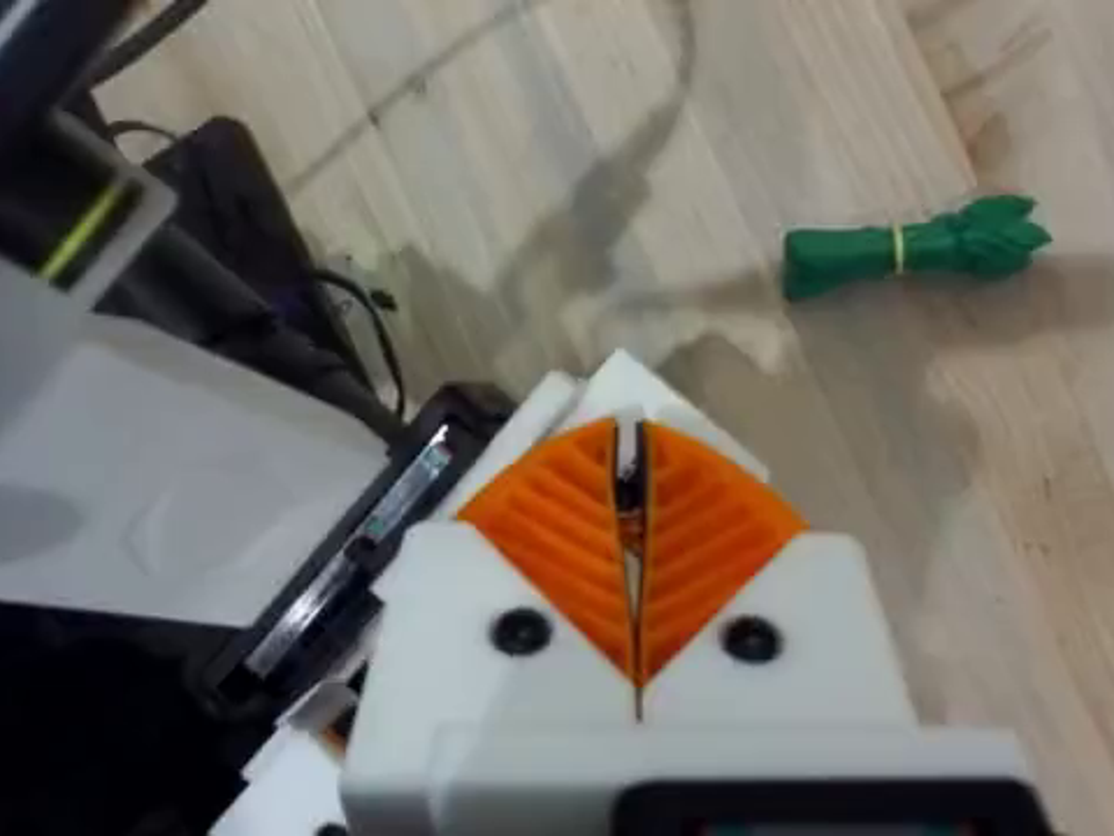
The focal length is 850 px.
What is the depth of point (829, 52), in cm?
35.3
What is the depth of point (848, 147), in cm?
35.6
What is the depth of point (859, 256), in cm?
33.8
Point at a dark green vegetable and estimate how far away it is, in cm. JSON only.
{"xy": [920, 247], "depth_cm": 33.2}
